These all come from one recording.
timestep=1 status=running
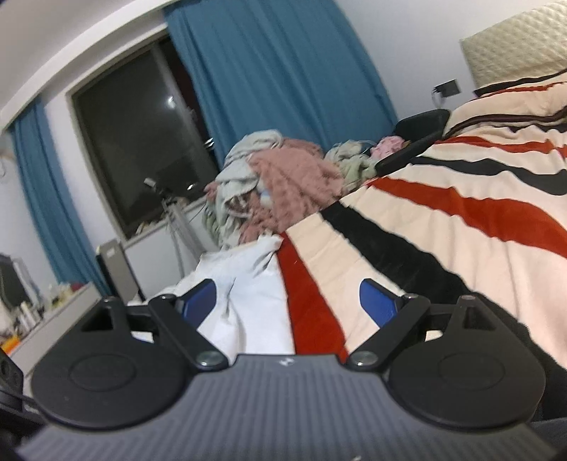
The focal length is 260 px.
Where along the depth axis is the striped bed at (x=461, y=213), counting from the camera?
0.5 m
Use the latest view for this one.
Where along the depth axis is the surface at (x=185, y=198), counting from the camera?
1.9 m
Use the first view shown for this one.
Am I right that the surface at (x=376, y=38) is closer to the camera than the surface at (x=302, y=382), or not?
no
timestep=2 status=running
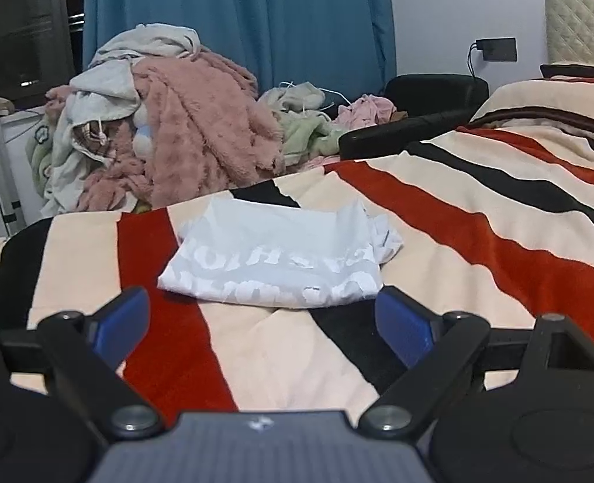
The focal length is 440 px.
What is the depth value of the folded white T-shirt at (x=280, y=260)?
0.5 m
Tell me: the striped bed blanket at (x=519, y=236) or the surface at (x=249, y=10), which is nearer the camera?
the striped bed blanket at (x=519, y=236)
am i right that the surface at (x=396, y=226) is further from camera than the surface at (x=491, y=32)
no
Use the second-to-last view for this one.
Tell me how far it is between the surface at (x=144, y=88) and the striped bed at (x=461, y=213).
2.2 m
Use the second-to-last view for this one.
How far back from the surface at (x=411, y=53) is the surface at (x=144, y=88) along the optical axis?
0.3 m
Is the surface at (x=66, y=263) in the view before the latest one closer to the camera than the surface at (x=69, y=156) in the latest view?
no
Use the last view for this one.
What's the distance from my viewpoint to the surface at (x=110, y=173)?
1.2 m
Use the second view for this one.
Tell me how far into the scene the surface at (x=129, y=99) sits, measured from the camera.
1.2 m
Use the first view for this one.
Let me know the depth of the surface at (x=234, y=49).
1.6 m
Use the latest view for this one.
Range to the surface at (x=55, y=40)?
1.5 m
